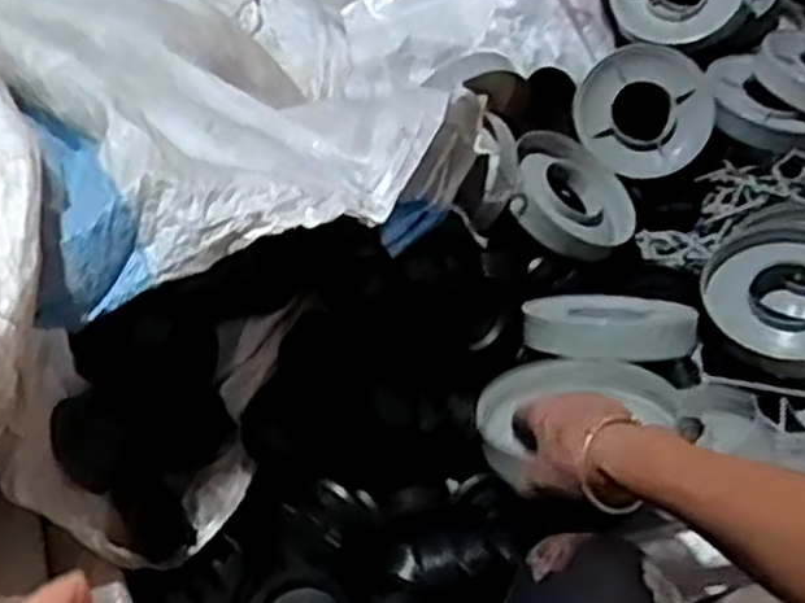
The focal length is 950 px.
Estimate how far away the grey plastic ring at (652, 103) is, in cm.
113.2
